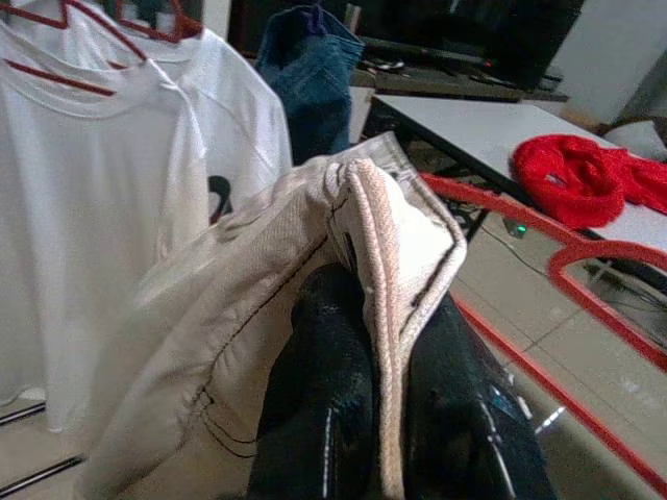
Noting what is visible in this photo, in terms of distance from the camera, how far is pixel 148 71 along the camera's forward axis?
0.435 m

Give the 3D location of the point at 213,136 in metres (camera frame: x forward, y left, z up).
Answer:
(0.542, 0.162, 0.150)

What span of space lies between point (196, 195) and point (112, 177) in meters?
0.111

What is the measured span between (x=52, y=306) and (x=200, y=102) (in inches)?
15.05

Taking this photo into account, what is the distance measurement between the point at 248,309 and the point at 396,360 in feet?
0.176

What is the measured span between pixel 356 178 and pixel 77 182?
0.560m

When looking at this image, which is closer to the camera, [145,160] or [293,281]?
[293,281]

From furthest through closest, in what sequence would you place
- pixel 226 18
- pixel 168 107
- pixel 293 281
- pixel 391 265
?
1. pixel 226 18
2. pixel 168 107
3. pixel 293 281
4. pixel 391 265

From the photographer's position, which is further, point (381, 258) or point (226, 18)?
point (226, 18)

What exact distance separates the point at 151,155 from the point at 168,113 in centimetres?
6.1

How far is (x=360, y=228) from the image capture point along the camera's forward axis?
0.240ft

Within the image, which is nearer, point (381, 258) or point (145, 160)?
point (381, 258)

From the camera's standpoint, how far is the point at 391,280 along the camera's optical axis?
0.218 ft

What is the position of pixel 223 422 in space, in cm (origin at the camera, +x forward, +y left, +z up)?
(10.8, 3.0, -4.3)

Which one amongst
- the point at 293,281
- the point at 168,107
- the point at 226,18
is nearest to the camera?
the point at 293,281

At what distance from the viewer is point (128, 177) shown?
51.5cm

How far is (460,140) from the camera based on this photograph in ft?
2.503

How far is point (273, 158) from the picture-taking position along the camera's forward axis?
55.3cm

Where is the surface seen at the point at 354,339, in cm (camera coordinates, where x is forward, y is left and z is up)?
(6.4, -0.2, -1.3)

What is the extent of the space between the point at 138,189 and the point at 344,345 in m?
0.532

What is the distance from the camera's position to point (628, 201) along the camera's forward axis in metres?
0.785

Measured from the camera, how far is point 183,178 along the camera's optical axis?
1.622 ft

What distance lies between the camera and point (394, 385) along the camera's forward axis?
6.0 cm
